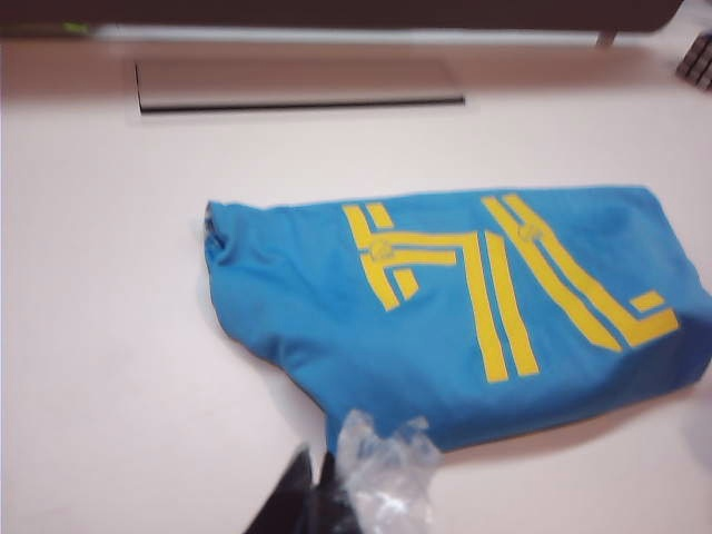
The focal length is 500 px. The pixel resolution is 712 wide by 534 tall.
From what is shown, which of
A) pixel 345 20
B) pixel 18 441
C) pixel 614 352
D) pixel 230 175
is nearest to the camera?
pixel 18 441

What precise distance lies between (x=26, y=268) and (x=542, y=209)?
444 millimetres

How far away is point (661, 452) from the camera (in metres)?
0.372

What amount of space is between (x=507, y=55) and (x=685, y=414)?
1.784 ft

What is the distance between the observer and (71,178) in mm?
436

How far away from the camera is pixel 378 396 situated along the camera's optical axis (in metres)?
0.322

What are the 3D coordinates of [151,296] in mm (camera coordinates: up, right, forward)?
(-21, -159, 378)

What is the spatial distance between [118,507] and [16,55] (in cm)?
48.8

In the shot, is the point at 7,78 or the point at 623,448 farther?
the point at 7,78

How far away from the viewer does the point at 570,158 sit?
1.958 feet

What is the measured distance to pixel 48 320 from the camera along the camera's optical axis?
350 millimetres

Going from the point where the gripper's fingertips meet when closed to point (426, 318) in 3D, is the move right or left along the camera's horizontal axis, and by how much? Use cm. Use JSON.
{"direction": "right", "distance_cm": 5.5}

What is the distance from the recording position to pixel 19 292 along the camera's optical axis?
360mm

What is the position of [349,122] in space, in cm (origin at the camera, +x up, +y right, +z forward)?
(16.1, -1.7, 56.0)

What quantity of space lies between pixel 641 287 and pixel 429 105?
0.332 metres

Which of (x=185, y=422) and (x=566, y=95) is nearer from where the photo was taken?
(x=185, y=422)

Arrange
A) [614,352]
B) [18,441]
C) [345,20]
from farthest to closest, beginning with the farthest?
[345,20] > [614,352] > [18,441]

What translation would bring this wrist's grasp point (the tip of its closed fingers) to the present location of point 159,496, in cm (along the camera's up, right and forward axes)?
(-9.5, -11.0, 19.9)

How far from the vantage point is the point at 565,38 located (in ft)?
2.664

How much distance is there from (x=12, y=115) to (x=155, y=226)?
0.639 ft

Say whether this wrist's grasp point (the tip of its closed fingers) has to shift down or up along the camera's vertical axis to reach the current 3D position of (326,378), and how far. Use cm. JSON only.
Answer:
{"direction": "down", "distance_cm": 3.3}

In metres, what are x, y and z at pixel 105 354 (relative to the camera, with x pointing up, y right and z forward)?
(-0.058, -0.176, 0.343)

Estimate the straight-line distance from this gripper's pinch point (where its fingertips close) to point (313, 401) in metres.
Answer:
0.260

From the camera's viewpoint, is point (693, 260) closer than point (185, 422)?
No

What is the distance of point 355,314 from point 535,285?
16.0 cm

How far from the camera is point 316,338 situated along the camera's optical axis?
1.100ft

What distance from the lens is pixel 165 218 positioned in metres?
0.427
